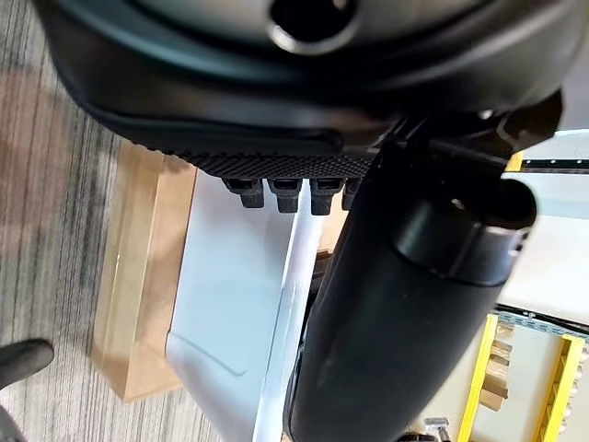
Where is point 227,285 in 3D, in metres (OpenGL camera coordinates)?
(-0.108, -0.073, -0.377)

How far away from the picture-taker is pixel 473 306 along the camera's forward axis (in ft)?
0.179

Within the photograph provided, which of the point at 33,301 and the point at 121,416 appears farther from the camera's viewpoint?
the point at 121,416

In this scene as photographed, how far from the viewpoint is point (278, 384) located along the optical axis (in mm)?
294

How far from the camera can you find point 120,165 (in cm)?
52.0

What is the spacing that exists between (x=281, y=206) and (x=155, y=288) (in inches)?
15.24

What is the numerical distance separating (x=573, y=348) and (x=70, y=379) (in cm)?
164.8

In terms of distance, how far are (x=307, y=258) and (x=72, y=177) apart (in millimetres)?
462

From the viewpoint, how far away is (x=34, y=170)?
0.440 metres

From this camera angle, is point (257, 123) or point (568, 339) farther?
point (568, 339)

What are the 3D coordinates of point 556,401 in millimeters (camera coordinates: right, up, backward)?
(995, -679, -1111)

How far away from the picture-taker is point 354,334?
2.56 inches

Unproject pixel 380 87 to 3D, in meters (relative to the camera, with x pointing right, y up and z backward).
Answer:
(0.011, 0.022, -0.043)

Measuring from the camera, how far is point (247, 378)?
0.328 metres

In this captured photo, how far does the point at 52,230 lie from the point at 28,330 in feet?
0.572

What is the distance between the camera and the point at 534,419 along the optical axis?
1206mm

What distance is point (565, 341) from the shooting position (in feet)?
3.867

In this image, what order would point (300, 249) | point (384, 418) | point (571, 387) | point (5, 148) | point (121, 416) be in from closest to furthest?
point (384, 418) → point (300, 249) → point (5, 148) → point (121, 416) → point (571, 387)

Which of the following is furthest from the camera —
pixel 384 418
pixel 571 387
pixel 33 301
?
pixel 571 387

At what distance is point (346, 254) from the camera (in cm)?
6.2

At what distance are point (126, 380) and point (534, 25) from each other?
1.973 ft

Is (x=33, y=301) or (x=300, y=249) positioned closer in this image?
(x=300, y=249)

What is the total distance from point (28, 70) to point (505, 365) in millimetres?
1839
